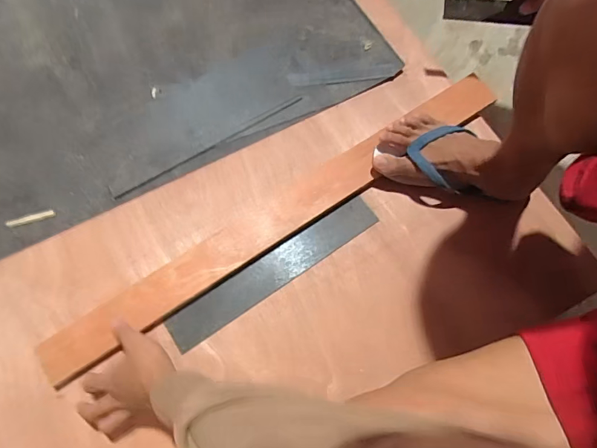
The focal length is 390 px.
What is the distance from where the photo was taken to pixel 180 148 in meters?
0.65

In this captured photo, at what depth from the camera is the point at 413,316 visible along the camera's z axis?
586mm

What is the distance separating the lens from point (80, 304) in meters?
0.55

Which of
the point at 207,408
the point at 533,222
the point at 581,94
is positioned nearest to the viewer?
the point at 581,94

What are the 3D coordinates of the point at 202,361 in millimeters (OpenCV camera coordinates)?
(-135, 193, 545)

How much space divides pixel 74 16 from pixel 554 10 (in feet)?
2.51

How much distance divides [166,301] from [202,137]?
280 millimetres

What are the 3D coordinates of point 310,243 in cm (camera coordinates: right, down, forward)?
(1.7, 2.9, 61.3)

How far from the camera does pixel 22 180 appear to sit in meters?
0.61

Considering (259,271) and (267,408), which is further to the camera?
(259,271)

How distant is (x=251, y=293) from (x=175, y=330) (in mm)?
121

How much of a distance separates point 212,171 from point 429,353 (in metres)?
0.42

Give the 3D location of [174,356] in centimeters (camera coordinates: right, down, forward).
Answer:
(-17.6, 18.7, 54.5)

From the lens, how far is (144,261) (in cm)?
58.8

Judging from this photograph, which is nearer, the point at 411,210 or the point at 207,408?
the point at 207,408

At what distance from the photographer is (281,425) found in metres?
0.30

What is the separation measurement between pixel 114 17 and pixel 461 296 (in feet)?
2.52

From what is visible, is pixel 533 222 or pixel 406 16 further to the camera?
pixel 406 16

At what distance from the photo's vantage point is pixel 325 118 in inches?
27.46

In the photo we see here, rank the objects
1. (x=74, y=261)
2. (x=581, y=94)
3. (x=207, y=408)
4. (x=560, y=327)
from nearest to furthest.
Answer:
1. (x=581, y=94)
2. (x=207, y=408)
3. (x=560, y=327)
4. (x=74, y=261)

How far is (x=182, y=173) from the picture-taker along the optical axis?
2.094ft

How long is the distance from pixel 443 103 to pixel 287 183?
0.30m

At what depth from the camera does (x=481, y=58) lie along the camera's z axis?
0.89m
